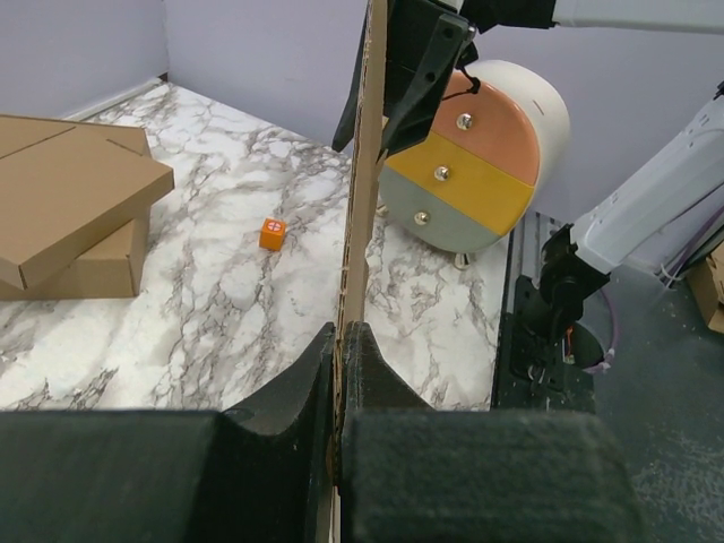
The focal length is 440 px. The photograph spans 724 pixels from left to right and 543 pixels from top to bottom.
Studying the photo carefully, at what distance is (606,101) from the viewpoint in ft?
2.26

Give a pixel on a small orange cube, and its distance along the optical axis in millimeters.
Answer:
(273, 234), 583 millimeters

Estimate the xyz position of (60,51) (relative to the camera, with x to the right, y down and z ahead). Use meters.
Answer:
(-0.453, -0.335, 0.650)

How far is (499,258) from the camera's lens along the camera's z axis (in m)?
0.72

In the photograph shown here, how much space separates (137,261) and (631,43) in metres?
0.73

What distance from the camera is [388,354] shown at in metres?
0.53

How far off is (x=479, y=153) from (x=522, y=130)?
0.194 feet

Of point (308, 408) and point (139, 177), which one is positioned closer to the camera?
point (308, 408)

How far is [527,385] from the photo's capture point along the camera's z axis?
0.55 meters

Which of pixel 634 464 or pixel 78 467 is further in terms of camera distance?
pixel 634 464

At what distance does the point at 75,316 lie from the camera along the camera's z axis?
0.46m

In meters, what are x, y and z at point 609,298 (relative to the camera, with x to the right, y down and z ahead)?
(0.398, 0.034, 0.721)

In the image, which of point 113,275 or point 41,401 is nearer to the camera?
point 41,401

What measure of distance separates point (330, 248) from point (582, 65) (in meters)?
0.47

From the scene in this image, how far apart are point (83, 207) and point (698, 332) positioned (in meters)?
0.89

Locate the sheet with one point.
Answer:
(364, 170)

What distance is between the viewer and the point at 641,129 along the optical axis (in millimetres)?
699

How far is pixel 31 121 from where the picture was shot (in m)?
0.56

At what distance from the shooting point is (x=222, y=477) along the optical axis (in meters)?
0.03
